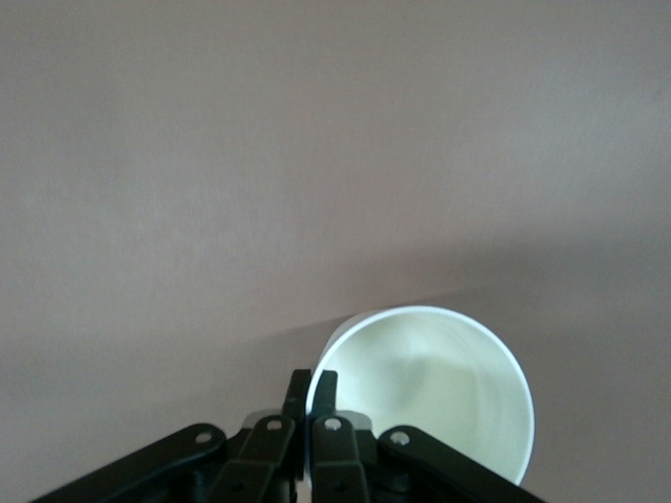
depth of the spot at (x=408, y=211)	22 cm
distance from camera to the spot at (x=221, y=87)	22 cm
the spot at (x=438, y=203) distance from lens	22 cm
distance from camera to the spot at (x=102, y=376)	22 cm
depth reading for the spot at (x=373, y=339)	21 cm
